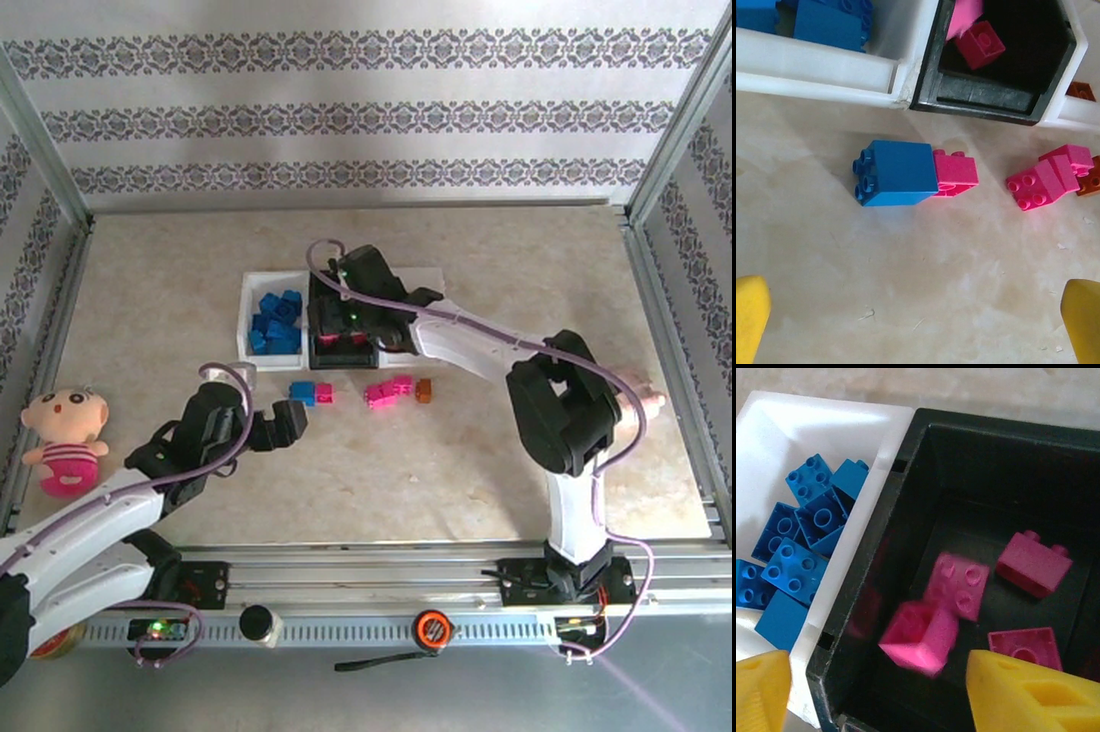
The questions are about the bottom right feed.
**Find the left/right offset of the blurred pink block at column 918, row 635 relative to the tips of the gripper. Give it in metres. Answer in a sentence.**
The arm's lateral step to align the jaws with the blurred pink block at column 918, row 635 is 0.023 metres right.

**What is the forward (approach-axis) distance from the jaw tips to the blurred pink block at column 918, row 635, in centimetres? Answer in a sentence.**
Moving straight along its axis, the tool tip reaches the level of the blurred pink block at column 918, row 635 after 6.4 centimetres.

